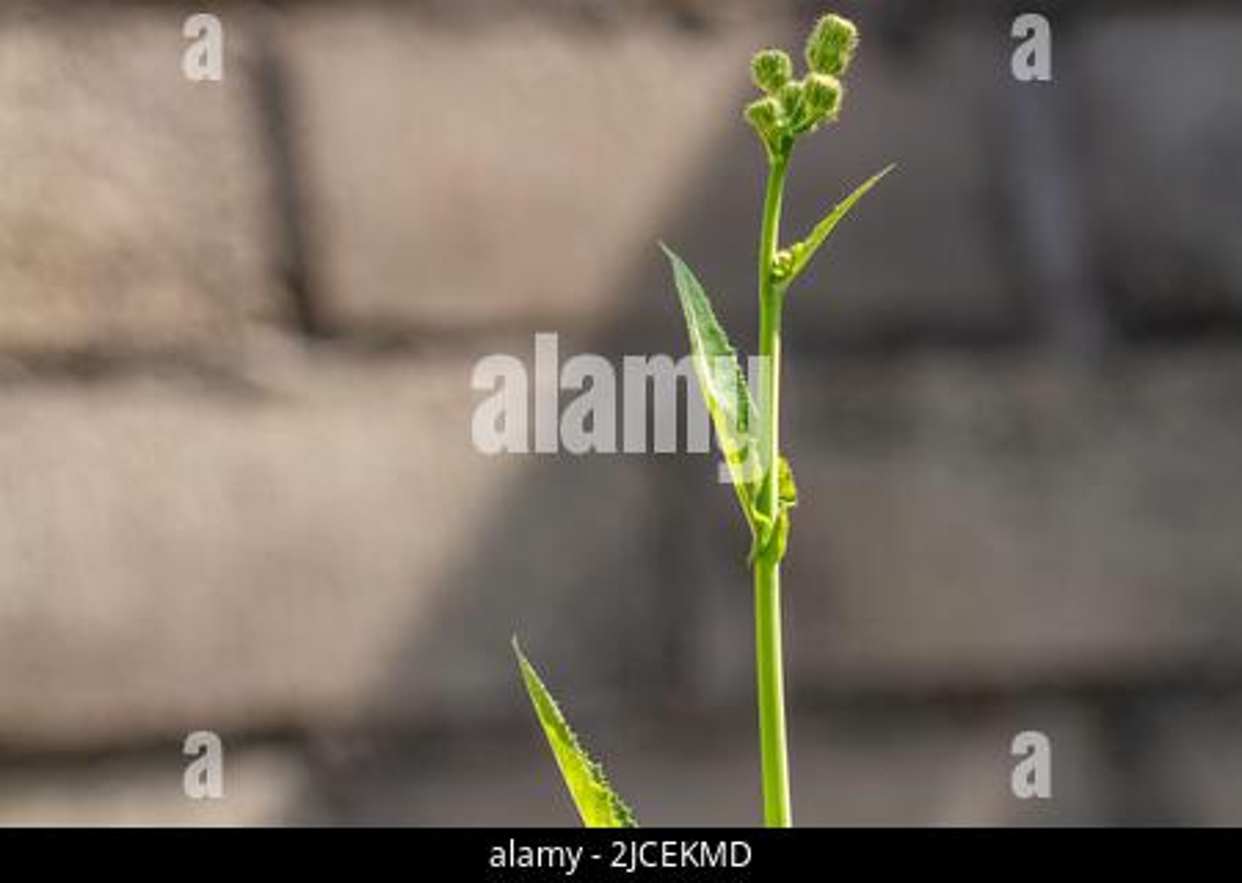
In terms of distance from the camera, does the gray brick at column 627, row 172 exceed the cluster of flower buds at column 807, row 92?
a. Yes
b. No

a

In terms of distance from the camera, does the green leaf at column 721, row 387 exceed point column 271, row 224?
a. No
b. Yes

a

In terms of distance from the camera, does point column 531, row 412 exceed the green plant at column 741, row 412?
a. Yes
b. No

a

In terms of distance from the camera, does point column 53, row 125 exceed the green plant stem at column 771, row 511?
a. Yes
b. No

a

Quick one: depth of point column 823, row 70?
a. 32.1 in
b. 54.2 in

a

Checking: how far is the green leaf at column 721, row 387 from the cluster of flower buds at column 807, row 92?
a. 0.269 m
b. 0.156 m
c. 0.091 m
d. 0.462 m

c

